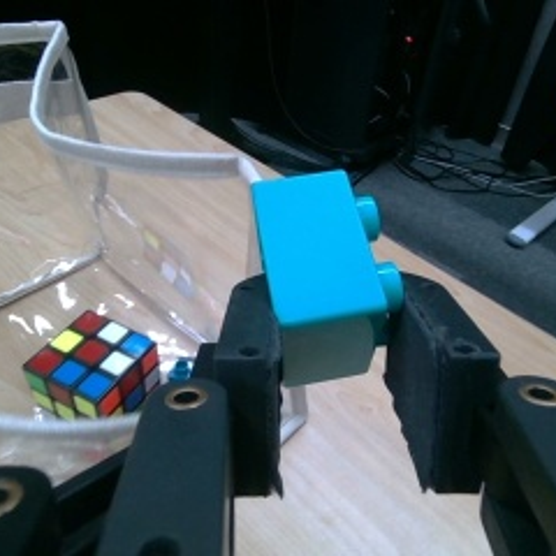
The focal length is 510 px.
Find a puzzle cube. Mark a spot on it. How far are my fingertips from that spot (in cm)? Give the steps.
Where the fingertips would meet: pixel (333, 317), depth ≈ 11.2 cm
Puzzle cube: pixel (91, 374), depth ≈ 29.2 cm
Ahead = object depth - fingertip depth = 29.2 - 11.2 = 18.0 cm
Right of the fingertips ≈ -12.6 cm
Down from the fingertips ≈ 4.7 cm
Distance = sqrt(ahead^2 + right^2 + down^2) = sqrt(18.0^2 + (-12.6)^2 + 4.7^2) = 22.5 cm
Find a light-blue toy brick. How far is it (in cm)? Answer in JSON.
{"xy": [337, 290], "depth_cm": 8.9}
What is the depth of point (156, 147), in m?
0.606
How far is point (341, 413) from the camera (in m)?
0.358
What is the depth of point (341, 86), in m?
1.667
